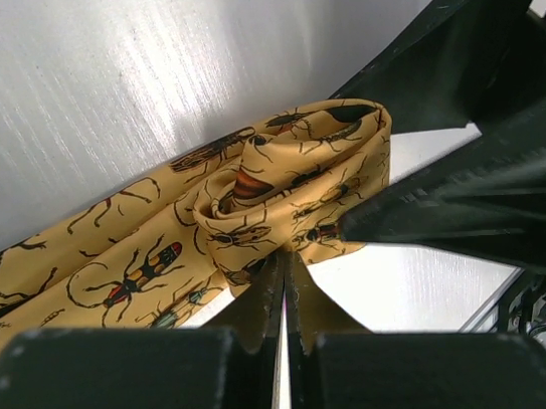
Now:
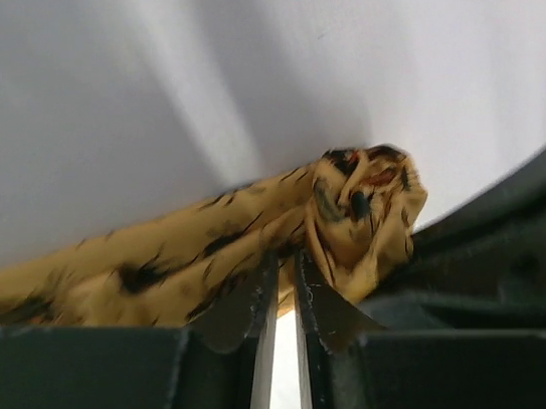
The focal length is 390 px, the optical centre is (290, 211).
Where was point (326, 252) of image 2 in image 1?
moved
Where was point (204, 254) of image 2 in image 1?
moved
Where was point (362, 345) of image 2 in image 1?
on the gripper
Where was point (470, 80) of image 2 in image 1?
hidden
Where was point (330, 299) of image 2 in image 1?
on the gripper
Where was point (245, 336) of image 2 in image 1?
on the gripper
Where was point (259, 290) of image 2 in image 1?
on the gripper
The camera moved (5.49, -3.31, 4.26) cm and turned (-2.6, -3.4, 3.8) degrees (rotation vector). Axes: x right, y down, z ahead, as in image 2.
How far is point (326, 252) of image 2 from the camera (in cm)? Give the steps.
Same point in image 1: it moved, so can't triangulate
Depth ≈ 13.6 cm
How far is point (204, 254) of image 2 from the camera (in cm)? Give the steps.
Same point in image 1: it moved, so can't triangulate
Depth ≈ 12.3 cm
